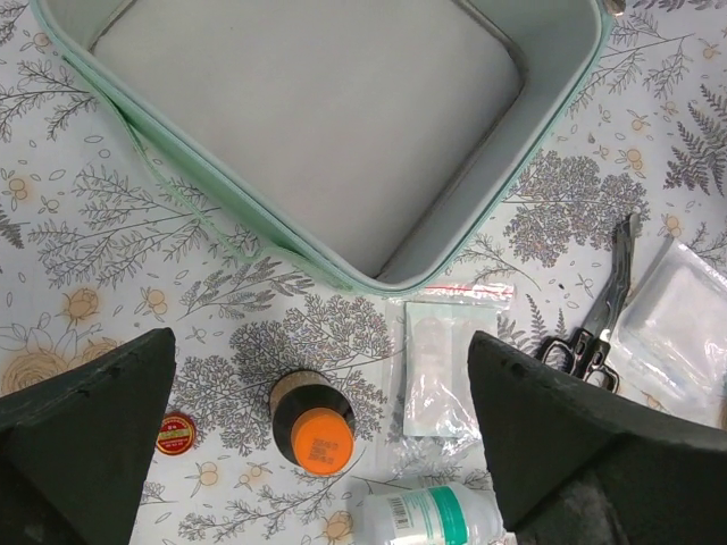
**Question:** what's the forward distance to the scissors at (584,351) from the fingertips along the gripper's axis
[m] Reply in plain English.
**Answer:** The along-axis distance from the fingertips to the scissors at (584,351) works out to 0.104 m.

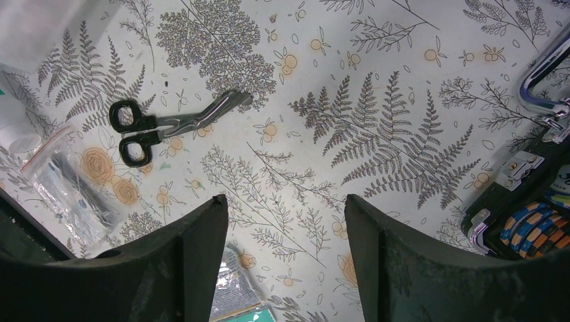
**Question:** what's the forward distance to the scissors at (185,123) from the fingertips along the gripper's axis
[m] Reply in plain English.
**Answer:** The along-axis distance from the fingertips to the scissors at (185,123) works out to 0.118 m.

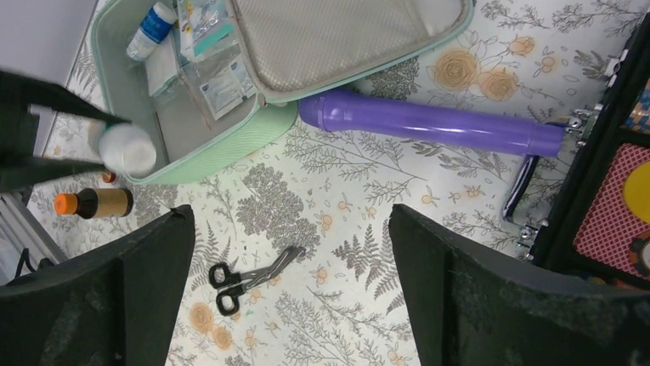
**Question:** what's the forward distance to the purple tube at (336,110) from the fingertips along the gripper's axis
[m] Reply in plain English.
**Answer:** The along-axis distance from the fingertips to the purple tube at (336,110) works out to 0.192 m.

